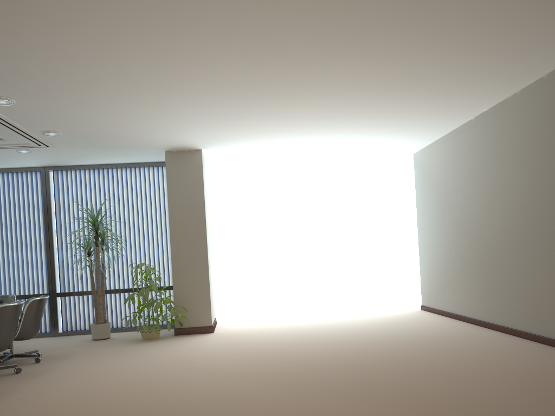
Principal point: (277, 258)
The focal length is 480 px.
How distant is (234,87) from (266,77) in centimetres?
42

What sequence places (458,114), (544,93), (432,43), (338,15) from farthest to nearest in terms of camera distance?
(458,114)
(544,93)
(432,43)
(338,15)

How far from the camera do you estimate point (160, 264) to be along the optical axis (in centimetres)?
880

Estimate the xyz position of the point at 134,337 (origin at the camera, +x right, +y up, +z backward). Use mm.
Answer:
(-2357, -1303, -7889)

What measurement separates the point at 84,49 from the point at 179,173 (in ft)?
12.7

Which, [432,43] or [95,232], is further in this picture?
[95,232]

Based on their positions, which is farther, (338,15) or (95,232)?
(95,232)

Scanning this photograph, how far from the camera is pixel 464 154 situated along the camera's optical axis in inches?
286

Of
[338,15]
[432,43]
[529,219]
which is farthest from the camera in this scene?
[529,219]

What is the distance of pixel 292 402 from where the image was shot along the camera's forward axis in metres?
3.92

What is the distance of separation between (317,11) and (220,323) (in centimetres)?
643

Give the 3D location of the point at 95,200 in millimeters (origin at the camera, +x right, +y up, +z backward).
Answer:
(-3323, 1073, -8734)

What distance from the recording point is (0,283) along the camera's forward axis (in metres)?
8.60

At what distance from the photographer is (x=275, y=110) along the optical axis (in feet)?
19.8

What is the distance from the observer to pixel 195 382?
4.75m

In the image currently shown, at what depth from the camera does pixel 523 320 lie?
5972 millimetres

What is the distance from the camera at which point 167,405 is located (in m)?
4.03

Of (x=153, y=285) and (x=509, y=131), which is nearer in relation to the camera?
(x=509, y=131)

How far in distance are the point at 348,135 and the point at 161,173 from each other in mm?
3492

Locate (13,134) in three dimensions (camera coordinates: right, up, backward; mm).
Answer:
(-3507, 1653, -6356)

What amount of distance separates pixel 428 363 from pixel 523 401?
1400 mm

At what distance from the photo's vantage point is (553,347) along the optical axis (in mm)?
5382

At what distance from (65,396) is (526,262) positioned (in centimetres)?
537
